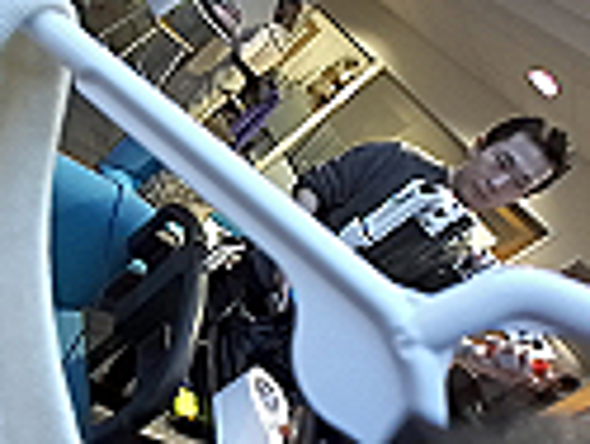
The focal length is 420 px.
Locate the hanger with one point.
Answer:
[351, 314]

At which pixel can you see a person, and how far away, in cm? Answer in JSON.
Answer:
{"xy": [370, 181], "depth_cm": 107.7}

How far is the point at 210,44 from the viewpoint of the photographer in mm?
2976

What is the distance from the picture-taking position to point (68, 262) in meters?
0.943

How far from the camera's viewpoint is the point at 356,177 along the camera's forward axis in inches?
42.43

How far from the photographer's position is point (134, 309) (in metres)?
0.799

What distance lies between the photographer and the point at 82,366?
98.6cm
